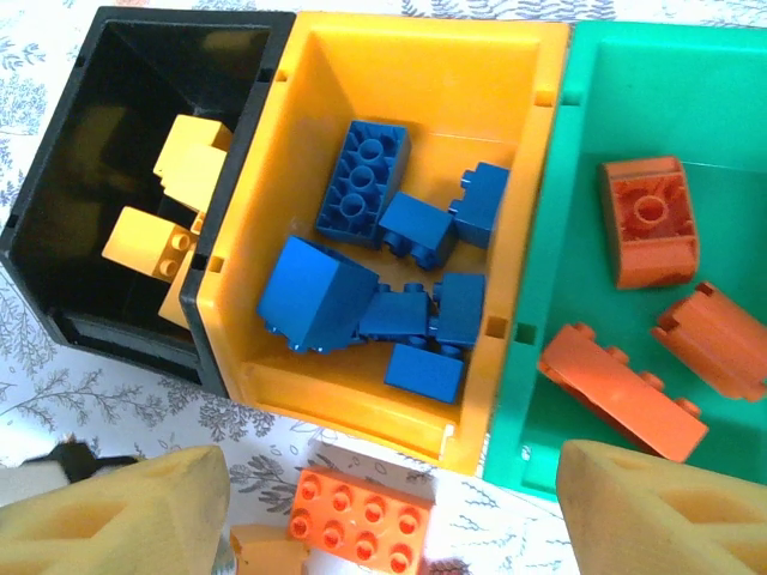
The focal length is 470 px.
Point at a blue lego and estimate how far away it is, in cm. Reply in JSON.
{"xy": [475, 212], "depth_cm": 21.6}
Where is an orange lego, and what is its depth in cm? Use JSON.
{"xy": [629, 400], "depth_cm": 18.2}
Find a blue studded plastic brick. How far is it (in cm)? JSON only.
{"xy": [318, 294], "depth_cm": 19.1}
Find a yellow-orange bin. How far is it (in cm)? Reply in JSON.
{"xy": [472, 86], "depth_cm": 21.4}
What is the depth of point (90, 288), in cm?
26.5
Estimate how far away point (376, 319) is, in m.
0.214
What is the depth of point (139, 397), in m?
0.275
